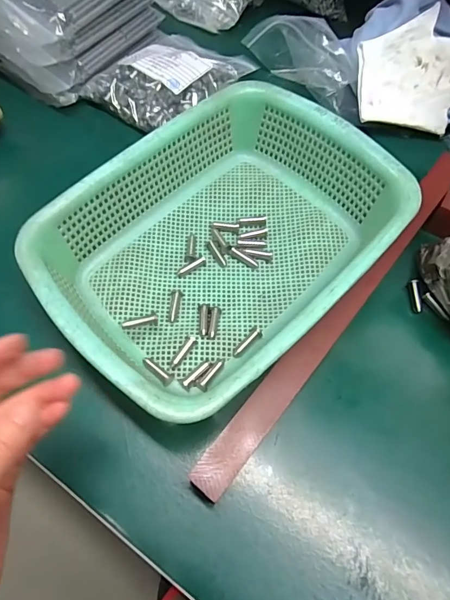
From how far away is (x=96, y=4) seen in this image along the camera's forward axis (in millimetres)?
442

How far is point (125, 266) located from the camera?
1.268ft

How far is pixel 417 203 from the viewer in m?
0.331

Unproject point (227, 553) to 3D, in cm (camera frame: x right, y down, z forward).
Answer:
(0.1, 18.1, 28.6)

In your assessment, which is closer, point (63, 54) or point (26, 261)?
point (26, 261)

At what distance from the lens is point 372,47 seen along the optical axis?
0.437m

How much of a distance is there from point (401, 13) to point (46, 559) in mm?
1126

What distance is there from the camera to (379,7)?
464mm

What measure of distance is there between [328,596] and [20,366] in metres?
0.253

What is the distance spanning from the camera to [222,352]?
34.4 cm

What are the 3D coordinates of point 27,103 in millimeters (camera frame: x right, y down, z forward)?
(-242, -240, 473)

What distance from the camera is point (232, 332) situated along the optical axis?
354 mm

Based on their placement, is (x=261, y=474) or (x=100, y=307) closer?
(x=261, y=474)

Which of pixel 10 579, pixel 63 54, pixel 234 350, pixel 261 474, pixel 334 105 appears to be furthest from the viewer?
pixel 10 579

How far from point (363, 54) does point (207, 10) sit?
0.839ft

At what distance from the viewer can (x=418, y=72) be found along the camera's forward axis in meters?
0.455

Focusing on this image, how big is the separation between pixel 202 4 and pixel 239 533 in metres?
0.645

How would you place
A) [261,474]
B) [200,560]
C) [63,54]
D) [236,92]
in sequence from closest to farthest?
[200,560] < [261,474] < [236,92] < [63,54]

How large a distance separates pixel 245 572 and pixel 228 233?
28.8cm

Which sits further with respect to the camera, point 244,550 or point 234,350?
point 234,350

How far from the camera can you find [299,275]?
1.267 ft

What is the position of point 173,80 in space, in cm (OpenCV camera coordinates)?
(-6.1, -25.7, 46.2)

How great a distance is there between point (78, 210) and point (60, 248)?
3.6 centimetres
